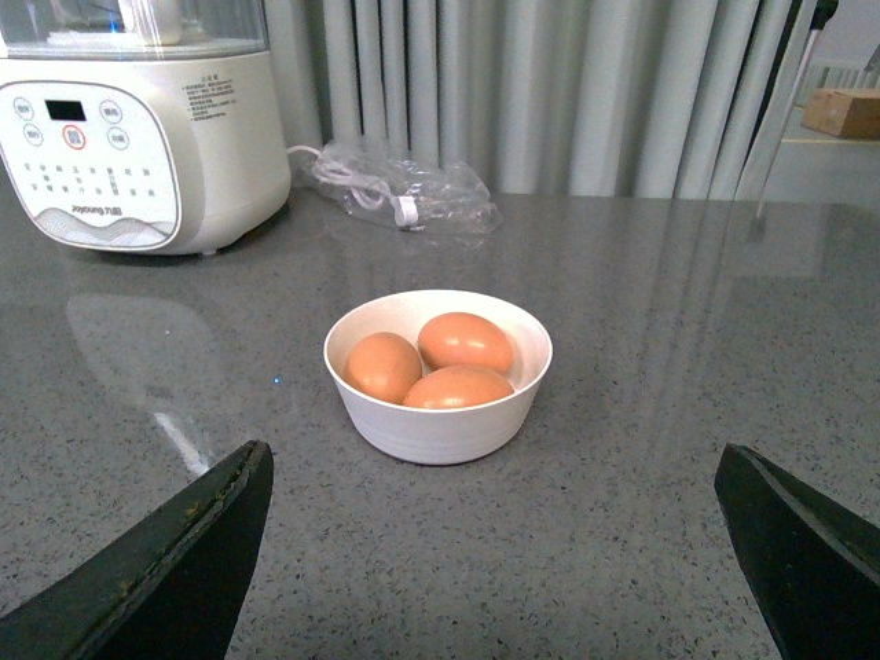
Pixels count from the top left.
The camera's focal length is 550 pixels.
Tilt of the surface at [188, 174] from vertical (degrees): 2 deg
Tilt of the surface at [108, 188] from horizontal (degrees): 89 deg
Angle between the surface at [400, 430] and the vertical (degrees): 16 deg
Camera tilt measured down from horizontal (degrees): 30 deg
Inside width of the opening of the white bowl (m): 0.110 metres
